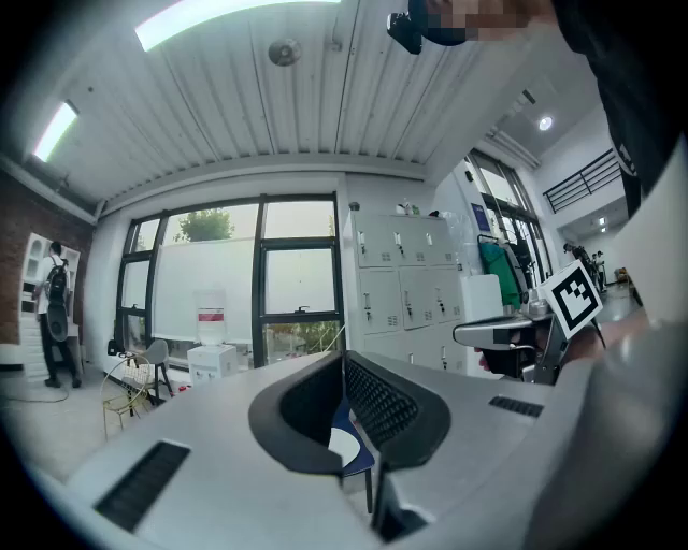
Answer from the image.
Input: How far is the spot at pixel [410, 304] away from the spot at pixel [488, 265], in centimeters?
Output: around 132.5 cm
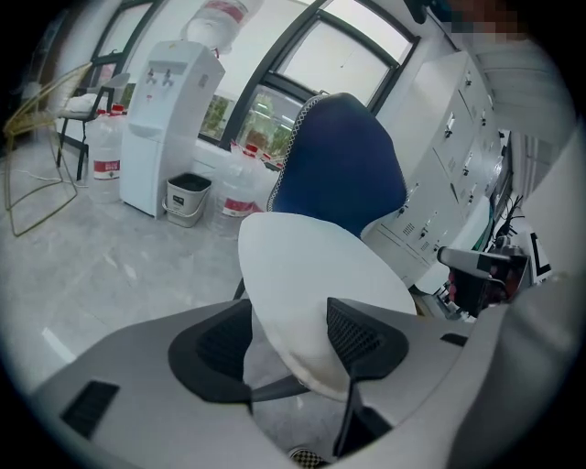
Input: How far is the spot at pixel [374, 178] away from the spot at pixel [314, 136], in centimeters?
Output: around 23.6 cm
